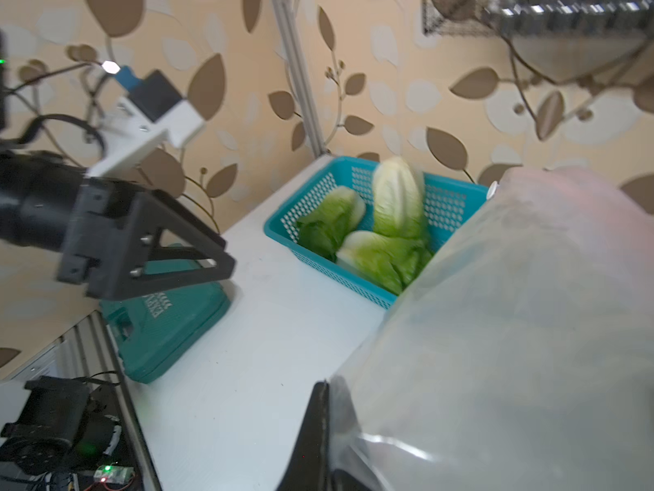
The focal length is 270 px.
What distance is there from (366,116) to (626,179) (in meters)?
0.500

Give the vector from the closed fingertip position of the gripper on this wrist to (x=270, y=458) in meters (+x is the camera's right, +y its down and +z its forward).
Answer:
(-0.076, 0.219, 0.279)

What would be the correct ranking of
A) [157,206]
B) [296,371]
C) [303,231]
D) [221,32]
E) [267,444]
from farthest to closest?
[221,32] > [303,231] > [296,371] > [267,444] > [157,206]

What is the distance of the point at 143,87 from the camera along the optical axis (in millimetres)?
196

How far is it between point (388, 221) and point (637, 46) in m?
0.366

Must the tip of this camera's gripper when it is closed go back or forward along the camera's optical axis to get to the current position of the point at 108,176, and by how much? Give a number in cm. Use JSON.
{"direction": "forward", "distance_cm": 9.8}

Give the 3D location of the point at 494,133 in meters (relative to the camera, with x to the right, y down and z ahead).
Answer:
(0.310, -0.193, 0.508)

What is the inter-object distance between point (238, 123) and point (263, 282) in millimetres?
407

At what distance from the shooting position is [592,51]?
36.9 cm

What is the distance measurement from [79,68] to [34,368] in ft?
1.876

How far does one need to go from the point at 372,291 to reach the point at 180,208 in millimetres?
264

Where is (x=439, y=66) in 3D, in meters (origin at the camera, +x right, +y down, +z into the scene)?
(0.209, -0.310, 0.507)

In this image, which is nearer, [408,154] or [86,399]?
[86,399]

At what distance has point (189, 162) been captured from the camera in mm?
669

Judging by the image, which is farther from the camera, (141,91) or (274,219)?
(274,219)

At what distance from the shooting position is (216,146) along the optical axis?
0.698 m

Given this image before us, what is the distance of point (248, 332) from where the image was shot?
0.512 metres

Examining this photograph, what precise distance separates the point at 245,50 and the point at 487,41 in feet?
1.744

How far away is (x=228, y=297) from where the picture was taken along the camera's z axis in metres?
0.577

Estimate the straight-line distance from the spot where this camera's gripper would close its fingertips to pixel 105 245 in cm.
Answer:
16.9

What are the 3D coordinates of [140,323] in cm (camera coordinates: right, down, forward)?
(-35.4, 13.7, 52.0)

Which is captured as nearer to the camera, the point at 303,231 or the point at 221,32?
the point at 303,231

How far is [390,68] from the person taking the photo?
580 mm

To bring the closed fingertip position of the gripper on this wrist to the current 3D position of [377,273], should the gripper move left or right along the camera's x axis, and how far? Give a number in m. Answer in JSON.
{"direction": "right", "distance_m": 0.076}

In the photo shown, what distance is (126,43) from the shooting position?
519 millimetres

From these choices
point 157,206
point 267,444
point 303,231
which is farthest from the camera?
point 303,231

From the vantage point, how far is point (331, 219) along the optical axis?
51.1 cm
